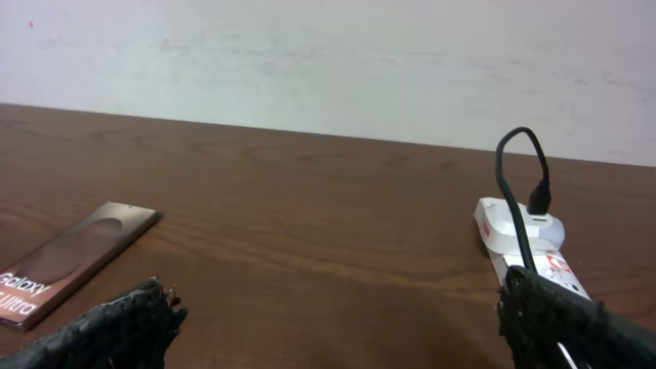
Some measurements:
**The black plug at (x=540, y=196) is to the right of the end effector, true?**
yes

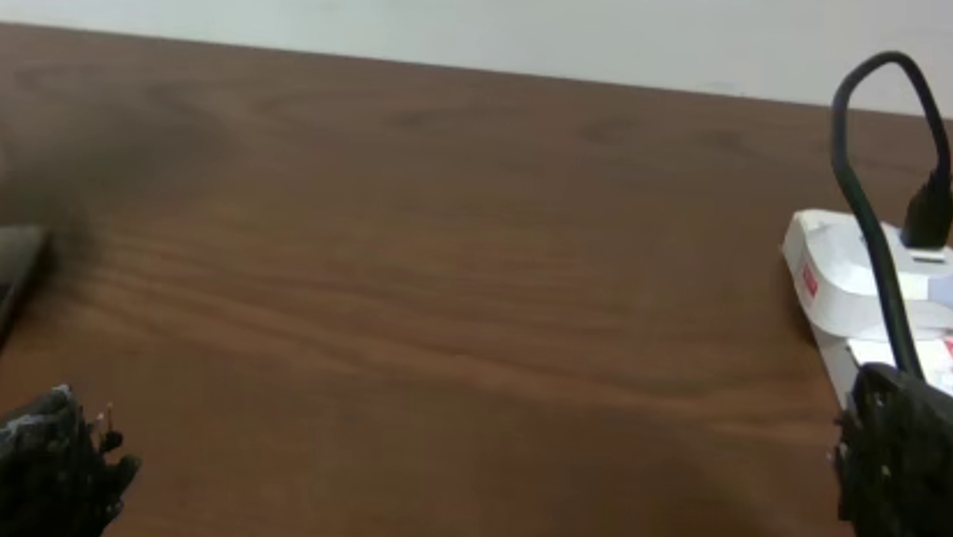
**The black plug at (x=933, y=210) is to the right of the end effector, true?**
yes

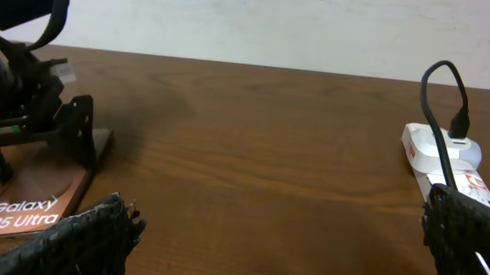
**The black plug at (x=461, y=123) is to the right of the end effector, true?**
yes

